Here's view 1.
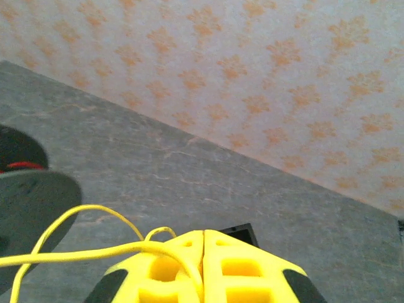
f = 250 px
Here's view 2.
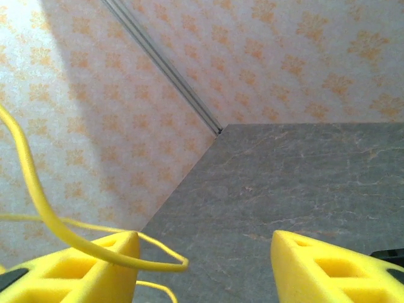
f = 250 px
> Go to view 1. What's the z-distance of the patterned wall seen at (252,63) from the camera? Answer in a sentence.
I'd say 440 millimeters.
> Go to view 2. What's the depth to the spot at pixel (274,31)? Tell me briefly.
479 millimeters or so.
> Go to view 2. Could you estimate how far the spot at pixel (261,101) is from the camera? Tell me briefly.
Somewhere near 671 millimeters.
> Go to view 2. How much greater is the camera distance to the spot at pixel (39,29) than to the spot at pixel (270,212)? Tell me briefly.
158 millimeters.
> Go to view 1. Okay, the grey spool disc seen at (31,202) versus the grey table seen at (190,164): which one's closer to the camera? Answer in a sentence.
The grey spool disc is closer to the camera.
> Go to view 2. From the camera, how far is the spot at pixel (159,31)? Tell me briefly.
Roughly 726 millimeters.
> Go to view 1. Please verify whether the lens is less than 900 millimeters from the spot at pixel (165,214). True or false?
true
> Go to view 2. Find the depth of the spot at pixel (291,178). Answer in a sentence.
I'd estimate 517 millimeters.
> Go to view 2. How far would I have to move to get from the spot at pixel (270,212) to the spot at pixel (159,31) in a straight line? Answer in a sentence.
It's about 591 millimeters.
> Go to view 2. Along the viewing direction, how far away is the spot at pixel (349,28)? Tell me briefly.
Roughly 386 millimeters from the viewpoint.
